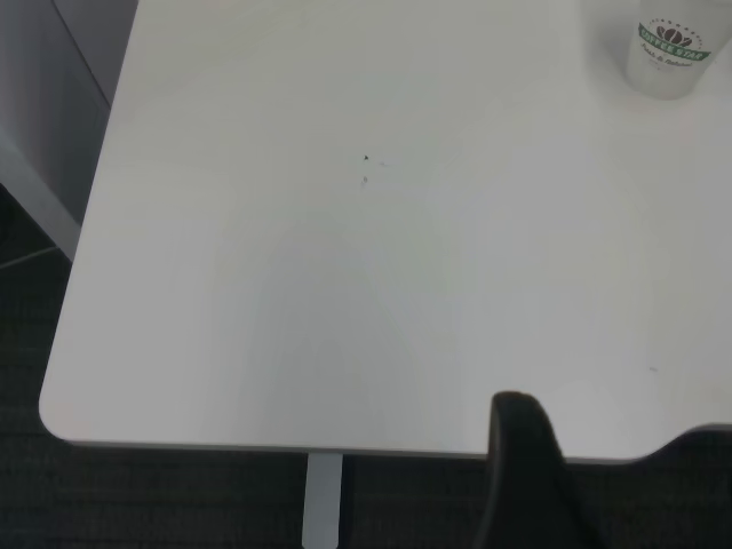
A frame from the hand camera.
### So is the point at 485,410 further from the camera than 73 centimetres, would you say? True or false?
false

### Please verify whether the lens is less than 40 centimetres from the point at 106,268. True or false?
false

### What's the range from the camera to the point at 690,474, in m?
1.395 metres

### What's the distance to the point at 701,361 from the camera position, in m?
0.477 metres

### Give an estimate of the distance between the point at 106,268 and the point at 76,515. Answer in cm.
106.4 centimetres

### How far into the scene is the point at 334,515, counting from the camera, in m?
1.336 metres

